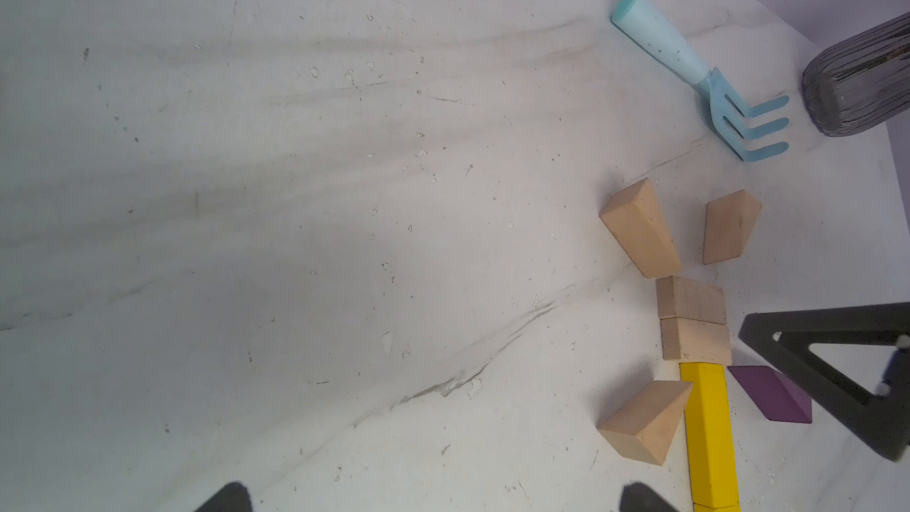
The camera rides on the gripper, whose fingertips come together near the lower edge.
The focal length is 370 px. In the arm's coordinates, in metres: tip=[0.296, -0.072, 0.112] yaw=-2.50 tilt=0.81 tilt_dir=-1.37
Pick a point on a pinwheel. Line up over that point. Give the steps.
Pinwheel: at (690, 333)
Where the gripper would land: (358, 452)
Offset right in the picture ≈ 0.239 m
Offset up in the picture ≈ 0.065 m
Picture right, in the arm's axes = (cos(yaw), sin(yaw)) = (cos(-2.50), sin(-2.50)) = (-0.801, -0.598)
Picture up, in the arm's axes = (-sin(yaw), cos(yaw)) = (0.598, -0.801)
Move = offset right × picture right + offset up × picture up = 0.239 × (-0.801, -0.598) + 0.065 × (0.598, -0.801) = (-0.153, -0.195) m
Goal = tip + move = (0.296, -0.072) + (-0.153, -0.195) = (0.143, -0.267) m
Length of the move = √((-0.153)² + (-0.195)²) = 0.248 m
Lined up already (within 0.02 m)? 0.248 ≥ 0.02, so no
